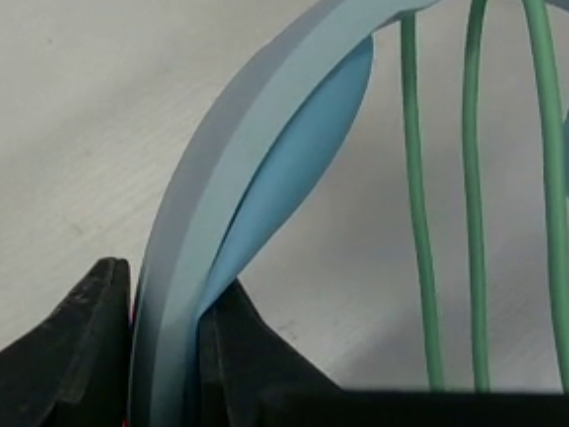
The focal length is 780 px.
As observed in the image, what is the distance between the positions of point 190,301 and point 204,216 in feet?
0.042

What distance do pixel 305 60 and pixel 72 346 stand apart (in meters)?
0.055

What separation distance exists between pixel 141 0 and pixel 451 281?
8.03 inches

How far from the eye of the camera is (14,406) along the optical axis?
3.03 inches

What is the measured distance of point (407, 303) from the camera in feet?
1.236

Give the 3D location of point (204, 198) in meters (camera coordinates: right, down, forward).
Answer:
(-0.012, -0.002, 0.113)

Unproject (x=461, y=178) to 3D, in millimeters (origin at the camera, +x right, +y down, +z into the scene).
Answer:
(85, -17, 391)

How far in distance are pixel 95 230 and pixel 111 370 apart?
25.6cm

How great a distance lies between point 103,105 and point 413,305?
17.6 cm

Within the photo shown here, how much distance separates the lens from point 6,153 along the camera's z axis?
0.353 metres

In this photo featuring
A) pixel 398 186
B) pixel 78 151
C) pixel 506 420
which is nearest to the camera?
pixel 506 420

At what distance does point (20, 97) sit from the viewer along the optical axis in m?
0.358

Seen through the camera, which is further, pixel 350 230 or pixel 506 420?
pixel 350 230

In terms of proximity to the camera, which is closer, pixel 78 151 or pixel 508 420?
pixel 508 420

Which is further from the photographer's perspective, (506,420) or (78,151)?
(78,151)

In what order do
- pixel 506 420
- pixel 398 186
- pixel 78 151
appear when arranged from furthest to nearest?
pixel 398 186 → pixel 78 151 → pixel 506 420

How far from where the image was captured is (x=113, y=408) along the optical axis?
0.365ft

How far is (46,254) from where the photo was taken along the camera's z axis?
349 mm

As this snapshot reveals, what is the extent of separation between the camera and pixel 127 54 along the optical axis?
0.371 metres

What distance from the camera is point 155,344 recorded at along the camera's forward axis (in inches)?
4.46

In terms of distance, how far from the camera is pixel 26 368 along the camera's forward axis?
8.9cm

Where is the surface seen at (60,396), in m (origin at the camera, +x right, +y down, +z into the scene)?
(-0.024, 0.020, 0.081)
